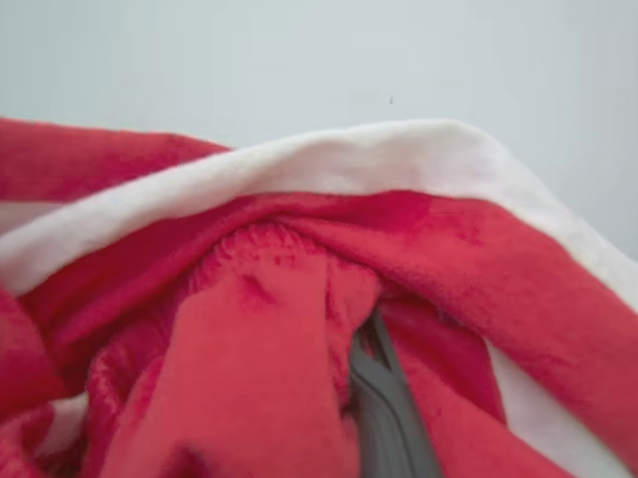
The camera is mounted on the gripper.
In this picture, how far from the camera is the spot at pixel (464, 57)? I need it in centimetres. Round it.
About 59 cm from the camera.
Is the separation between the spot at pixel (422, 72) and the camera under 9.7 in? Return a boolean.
false
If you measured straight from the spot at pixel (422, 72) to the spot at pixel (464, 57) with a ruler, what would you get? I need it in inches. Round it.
Around 2 in, point to point.
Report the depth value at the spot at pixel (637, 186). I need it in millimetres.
Roughly 596 mm from the viewpoint.
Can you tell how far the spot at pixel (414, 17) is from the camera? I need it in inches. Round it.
The depth is 23 in.
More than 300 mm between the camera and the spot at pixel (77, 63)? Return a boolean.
true
